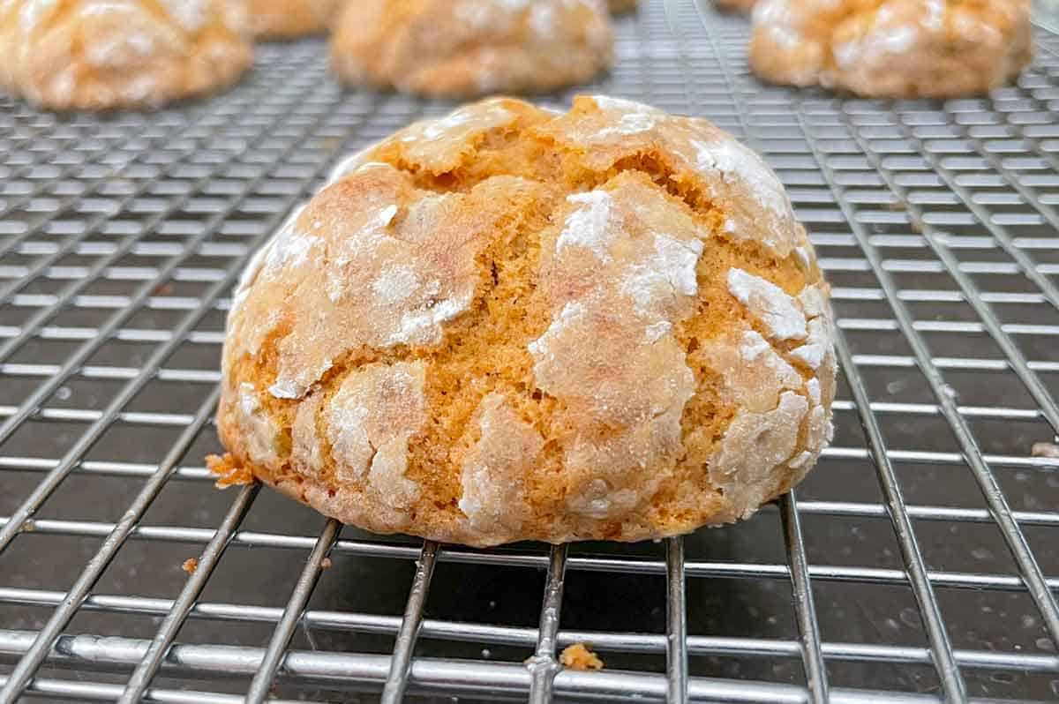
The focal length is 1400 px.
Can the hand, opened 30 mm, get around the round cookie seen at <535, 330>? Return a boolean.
False

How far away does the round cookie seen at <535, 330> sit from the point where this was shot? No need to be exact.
The round cookie seen at <535, 330> sits about 123 mm away.

